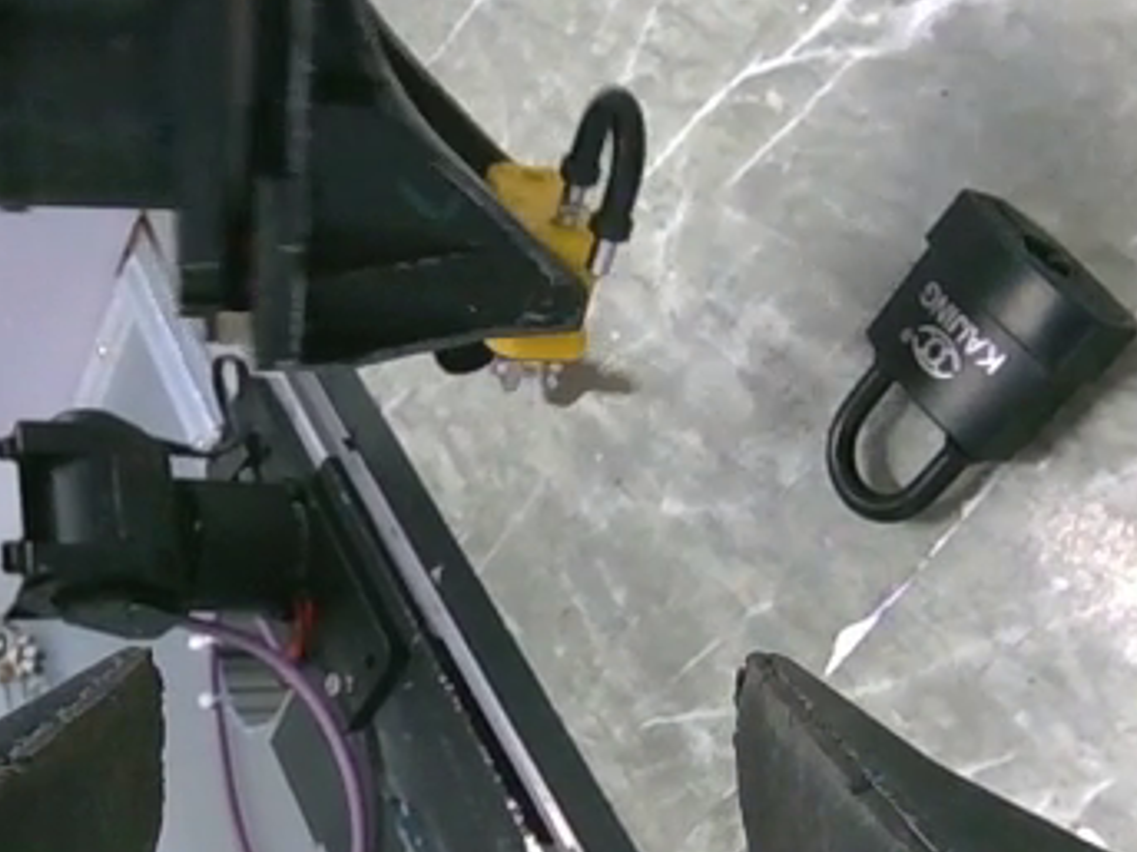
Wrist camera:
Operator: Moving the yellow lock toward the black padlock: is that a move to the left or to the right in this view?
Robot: right
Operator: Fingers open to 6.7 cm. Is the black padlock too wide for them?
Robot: no
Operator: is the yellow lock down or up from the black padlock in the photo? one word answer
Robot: up
